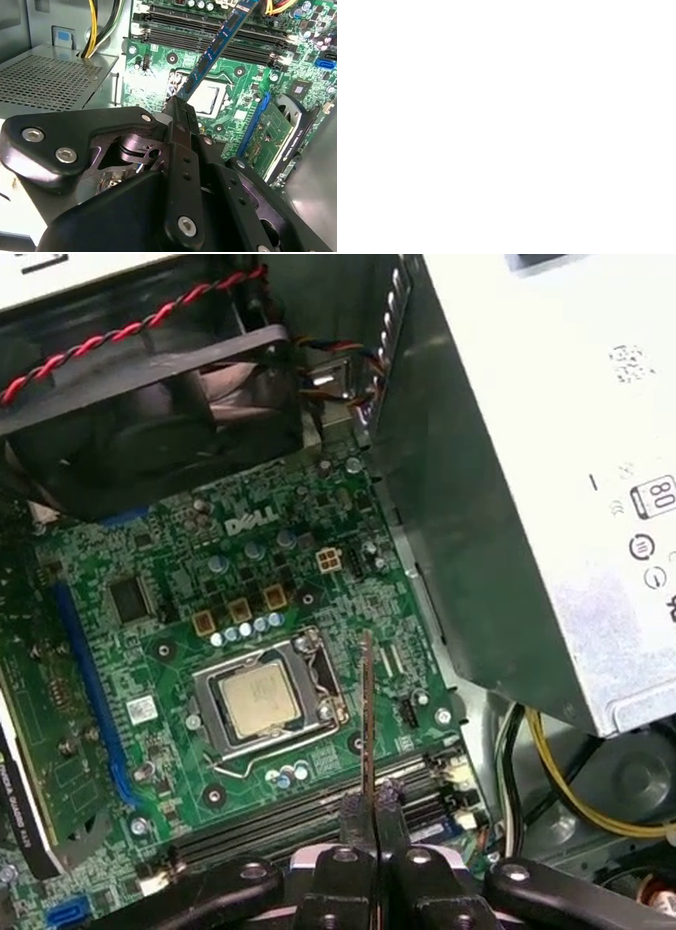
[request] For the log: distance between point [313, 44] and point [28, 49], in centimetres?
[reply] Roughly 30.5 cm.
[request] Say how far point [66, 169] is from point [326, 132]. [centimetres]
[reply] Roughly 31.4 cm.
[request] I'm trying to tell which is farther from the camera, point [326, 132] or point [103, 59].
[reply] Point [326, 132].
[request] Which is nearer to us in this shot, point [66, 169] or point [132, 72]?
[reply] Point [66, 169].
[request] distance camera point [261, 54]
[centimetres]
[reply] Roughly 24.5 cm.
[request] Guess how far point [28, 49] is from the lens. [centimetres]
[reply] Roughly 25.5 cm.
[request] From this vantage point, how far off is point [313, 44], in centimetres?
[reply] Roughly 24.2 cm.
